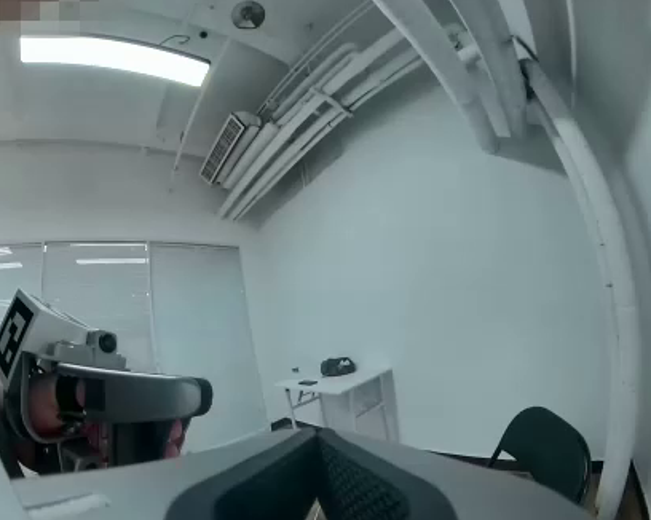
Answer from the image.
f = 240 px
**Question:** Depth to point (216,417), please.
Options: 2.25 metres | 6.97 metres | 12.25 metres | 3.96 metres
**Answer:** 2.25 metres

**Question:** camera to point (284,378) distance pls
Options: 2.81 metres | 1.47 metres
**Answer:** 2.81 metres

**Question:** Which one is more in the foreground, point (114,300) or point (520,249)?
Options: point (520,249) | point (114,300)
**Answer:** point (520,249)

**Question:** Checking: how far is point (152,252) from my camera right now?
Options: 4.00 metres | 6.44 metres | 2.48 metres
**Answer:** 2.48 metres

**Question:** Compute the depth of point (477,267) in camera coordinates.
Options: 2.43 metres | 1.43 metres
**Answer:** 1.43 metres

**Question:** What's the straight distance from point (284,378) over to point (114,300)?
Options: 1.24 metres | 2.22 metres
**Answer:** 2.22 metres

